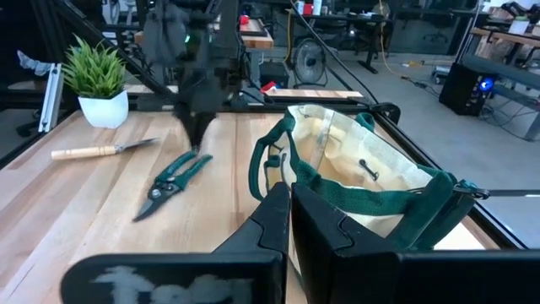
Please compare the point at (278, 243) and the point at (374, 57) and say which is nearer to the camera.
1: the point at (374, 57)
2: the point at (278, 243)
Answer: 2: the point at (278, 243)
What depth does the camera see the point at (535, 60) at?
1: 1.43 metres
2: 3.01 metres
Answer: 2: 3.01 metres
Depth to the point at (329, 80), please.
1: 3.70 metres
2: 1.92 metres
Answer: 1: 3.70 metres
